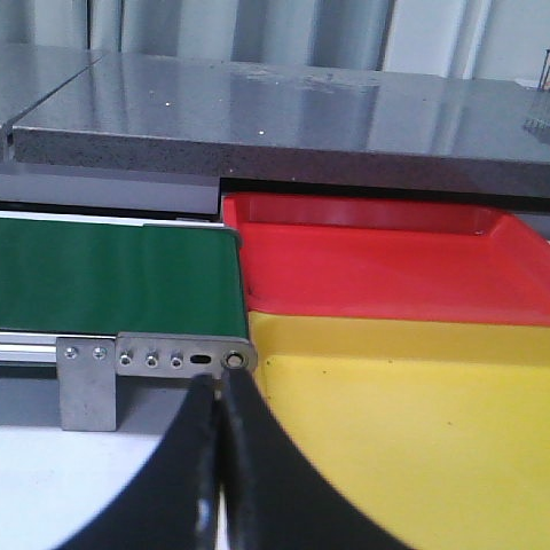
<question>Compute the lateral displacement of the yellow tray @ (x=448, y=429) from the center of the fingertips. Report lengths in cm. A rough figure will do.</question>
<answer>right: 14</answer>
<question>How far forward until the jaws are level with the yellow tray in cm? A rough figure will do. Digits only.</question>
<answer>21</answer>
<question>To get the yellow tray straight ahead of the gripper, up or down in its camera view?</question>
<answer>down</answer>
